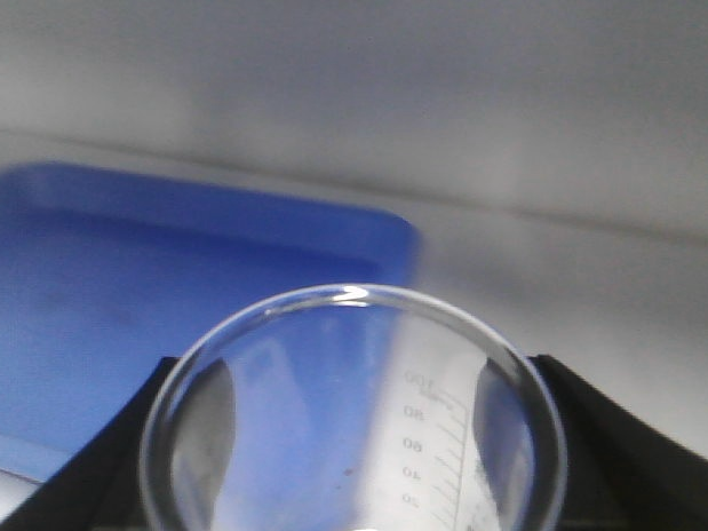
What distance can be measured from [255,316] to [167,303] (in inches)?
10.15

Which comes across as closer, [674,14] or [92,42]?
[674,14]

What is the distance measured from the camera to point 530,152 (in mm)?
477

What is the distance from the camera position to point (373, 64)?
0.48 meters

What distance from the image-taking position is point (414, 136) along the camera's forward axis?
49.9 centimetres

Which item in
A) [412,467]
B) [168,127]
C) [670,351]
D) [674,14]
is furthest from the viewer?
[168,127]

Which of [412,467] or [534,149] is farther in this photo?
[534,149]

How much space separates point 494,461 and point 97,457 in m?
0.07

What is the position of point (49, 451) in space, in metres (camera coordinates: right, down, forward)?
(-0.114, 0.070, 0.217)

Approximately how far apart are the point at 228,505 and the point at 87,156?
533mm

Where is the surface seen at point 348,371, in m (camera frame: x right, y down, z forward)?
(-0.001, 0.023, 0.122)

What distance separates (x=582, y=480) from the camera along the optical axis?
0.258 ft

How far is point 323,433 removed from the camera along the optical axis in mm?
258

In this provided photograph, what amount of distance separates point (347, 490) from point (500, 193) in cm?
33.1

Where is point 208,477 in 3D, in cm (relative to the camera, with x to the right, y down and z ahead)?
(-2.5, 3.7, 10.0)

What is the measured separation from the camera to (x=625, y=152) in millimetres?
457

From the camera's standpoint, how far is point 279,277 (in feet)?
1.26

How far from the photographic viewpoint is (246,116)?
0.54 meters

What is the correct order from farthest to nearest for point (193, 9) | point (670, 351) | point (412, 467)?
point (193, 9)
point (670, 351)
point (412, 467)

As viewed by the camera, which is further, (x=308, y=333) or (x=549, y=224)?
(x=549, y=224)

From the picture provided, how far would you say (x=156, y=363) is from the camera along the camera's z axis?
30.2 centimetres

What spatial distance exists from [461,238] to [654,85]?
18.5 cm

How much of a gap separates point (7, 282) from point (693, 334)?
437 millimetres
